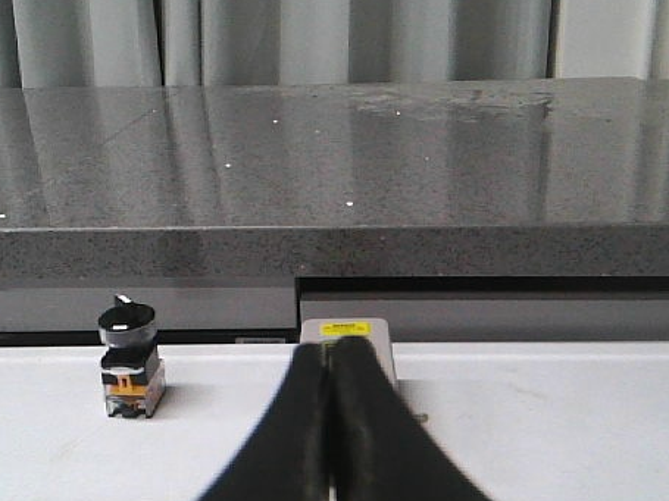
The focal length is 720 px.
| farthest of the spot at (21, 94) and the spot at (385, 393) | the spot at (21, 94) |
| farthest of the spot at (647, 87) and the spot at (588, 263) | the spot at (647, 87) |
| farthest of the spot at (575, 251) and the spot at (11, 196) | the spot at (11, 196) |
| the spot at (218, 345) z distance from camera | 21.8 inches |
